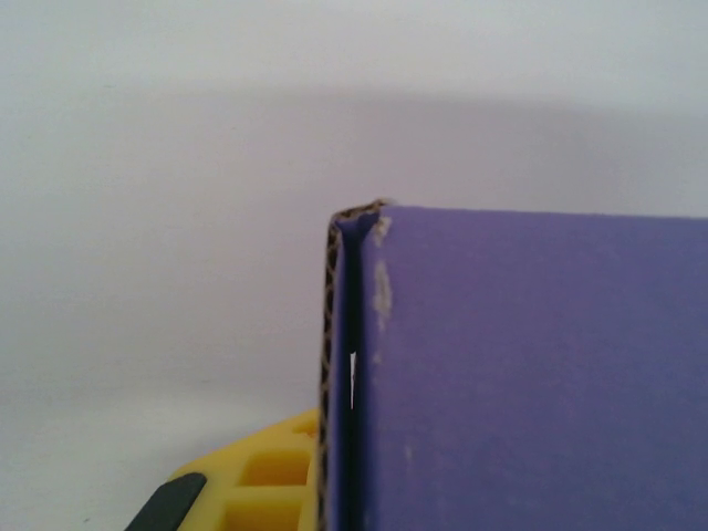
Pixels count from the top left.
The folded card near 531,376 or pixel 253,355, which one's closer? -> The folded card near 531,376, it seems.
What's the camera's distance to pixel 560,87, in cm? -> Depth: 26.4 cm.
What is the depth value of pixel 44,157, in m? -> 0.185 m.
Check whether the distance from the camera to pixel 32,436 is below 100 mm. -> No
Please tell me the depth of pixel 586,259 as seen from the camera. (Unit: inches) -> Roughly 2.5 in from the viewpoint.
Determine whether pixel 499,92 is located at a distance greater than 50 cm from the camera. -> No
